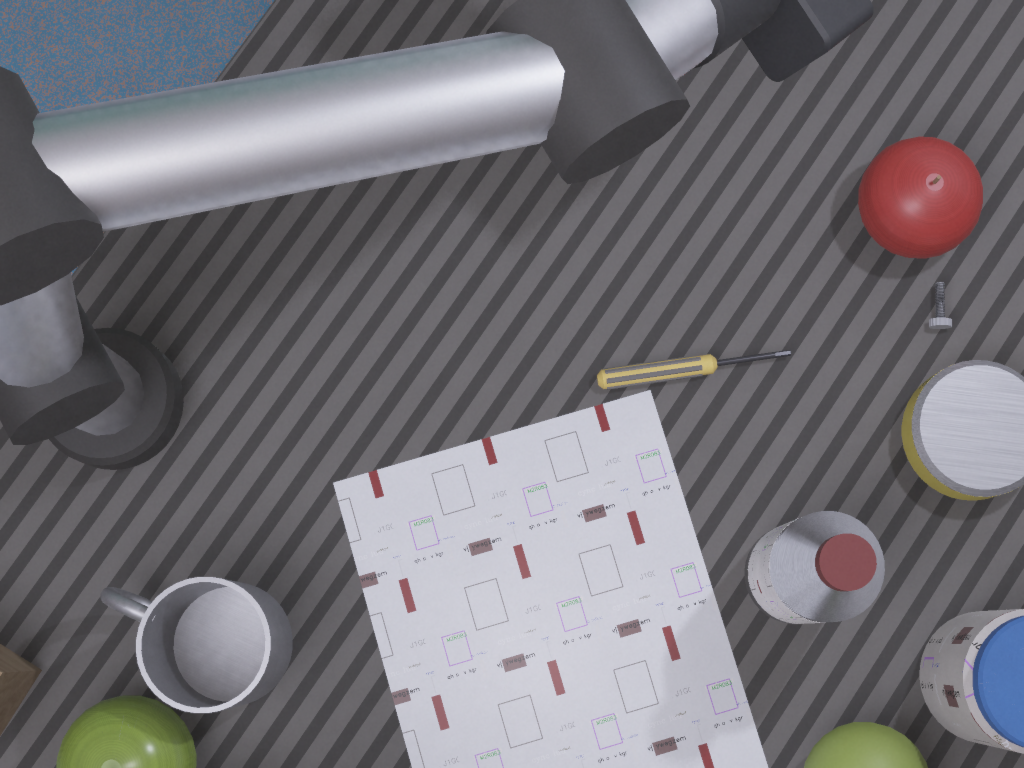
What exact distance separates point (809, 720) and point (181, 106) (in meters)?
0.567

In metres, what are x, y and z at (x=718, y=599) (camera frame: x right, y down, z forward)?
(0.129, 0.135, 0.984)

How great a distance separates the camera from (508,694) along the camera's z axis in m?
0.975

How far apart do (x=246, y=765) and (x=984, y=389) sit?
0.510 meters

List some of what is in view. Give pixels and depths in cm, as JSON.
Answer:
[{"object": "bolt", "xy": [940, 310], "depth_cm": 100.4}, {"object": "can", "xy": [967, 430], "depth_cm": 96.5}]

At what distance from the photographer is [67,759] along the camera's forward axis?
0.906 m

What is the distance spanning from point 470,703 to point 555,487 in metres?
0.144

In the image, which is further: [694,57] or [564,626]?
[564,626]

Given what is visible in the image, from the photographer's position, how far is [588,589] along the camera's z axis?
3.233 ft

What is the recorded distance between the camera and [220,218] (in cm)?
102.4

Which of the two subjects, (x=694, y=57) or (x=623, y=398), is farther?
(x=623, y=398)

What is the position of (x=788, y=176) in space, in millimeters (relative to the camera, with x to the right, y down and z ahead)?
(180, -135, 1028)

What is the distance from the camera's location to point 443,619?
3.224 feet

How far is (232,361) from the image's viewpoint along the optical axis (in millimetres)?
1009

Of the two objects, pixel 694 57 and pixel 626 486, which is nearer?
pixel 694 57

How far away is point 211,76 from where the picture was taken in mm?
1842

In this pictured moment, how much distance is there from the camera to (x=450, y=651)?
38.56 inches

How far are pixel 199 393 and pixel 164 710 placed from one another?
0.202m
